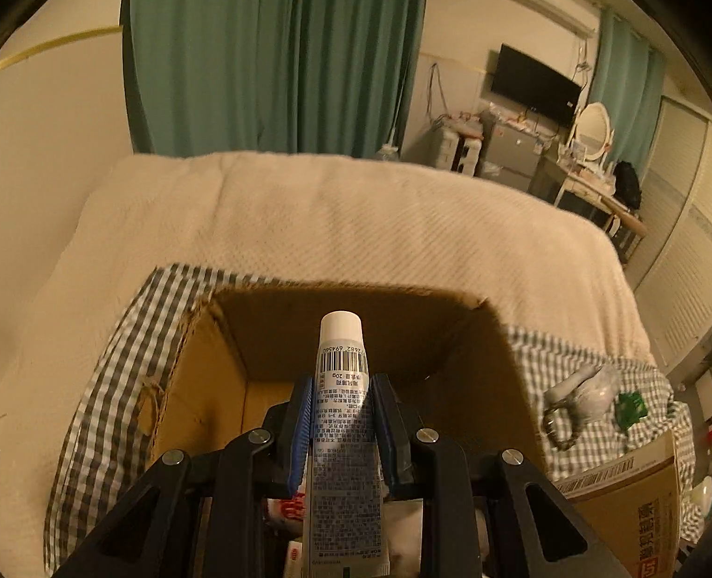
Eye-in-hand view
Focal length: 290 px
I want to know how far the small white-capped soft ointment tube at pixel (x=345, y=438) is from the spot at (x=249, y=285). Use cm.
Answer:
12.5 cm
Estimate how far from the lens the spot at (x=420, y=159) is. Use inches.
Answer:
76.9 in
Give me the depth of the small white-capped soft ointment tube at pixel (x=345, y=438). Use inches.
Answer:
3.6 in
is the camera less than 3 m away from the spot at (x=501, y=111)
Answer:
yes
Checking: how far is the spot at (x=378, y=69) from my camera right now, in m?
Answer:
1.574 m
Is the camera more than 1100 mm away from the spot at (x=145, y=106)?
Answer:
no
